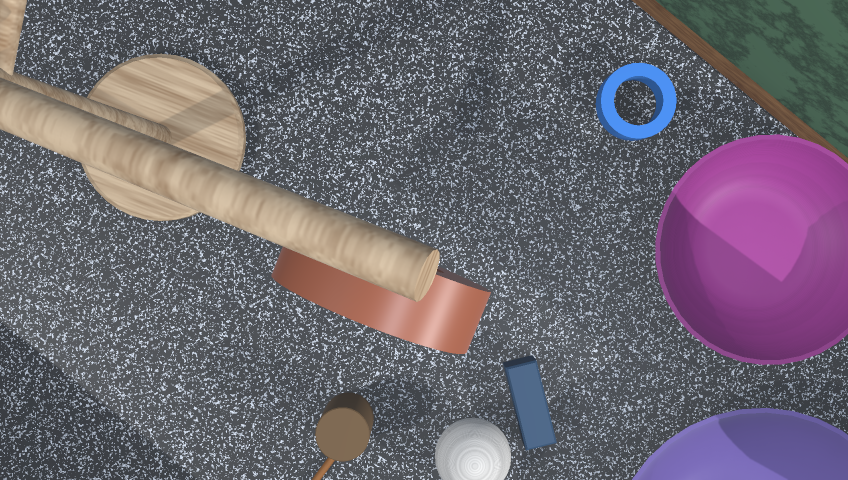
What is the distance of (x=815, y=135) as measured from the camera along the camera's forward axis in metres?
1.51

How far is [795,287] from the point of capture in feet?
2.07

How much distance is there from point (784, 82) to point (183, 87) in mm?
1076

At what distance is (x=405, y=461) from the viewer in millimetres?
637

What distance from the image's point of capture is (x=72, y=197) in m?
0.63

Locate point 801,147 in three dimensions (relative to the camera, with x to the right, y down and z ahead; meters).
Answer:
(0.240, -0.059, 0.600)

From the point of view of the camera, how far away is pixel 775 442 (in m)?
0.62

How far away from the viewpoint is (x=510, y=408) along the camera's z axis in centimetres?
63.6

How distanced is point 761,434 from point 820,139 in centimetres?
102.1

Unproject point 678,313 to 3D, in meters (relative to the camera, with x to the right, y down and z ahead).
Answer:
(0.161, 0.047, 0.599)

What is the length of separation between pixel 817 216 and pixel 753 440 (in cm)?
15.4

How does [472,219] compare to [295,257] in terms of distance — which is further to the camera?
[472,219]

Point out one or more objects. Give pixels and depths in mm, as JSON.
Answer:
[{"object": "block", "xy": [529, 402], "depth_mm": 611}]

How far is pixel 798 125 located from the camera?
1507 millimetres

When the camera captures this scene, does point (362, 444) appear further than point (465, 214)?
No

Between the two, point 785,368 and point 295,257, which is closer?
point 295,257

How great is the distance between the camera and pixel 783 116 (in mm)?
1507

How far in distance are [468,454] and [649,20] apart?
30.9 cm
